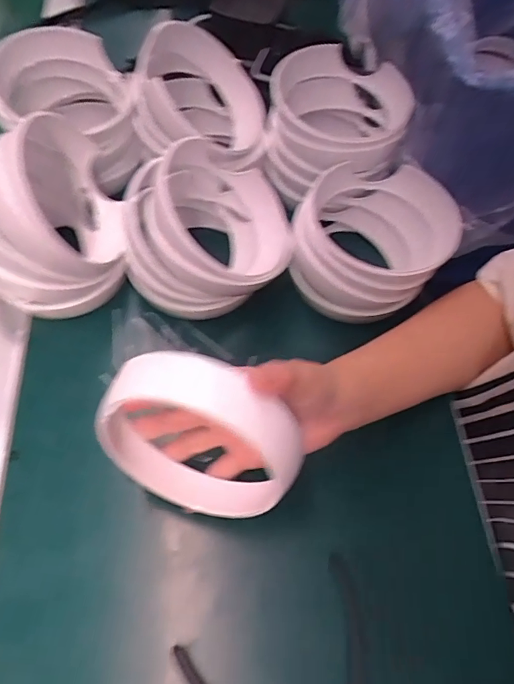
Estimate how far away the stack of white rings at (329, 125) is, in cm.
46.0
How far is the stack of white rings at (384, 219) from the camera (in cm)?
41.7
